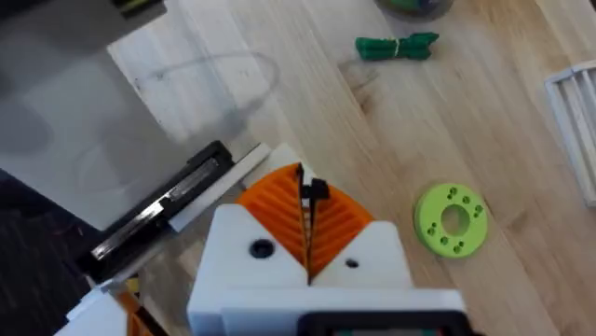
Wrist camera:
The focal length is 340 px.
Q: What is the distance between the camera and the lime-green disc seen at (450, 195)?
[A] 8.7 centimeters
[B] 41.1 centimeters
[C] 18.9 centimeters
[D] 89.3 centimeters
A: [B] 41.1 centimeters
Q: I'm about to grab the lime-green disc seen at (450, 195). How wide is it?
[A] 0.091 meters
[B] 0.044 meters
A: [A] 0.091 meters
